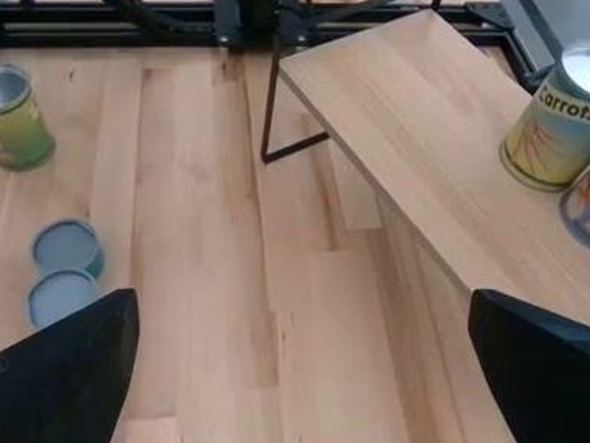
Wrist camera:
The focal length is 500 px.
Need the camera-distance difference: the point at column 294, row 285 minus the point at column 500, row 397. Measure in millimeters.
416

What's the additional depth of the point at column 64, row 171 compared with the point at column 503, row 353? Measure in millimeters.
458

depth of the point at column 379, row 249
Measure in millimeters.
552

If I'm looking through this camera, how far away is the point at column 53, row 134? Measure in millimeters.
582

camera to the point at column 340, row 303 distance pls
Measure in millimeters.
511

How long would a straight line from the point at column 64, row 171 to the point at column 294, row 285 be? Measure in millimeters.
292

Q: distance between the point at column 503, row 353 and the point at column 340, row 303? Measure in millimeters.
419

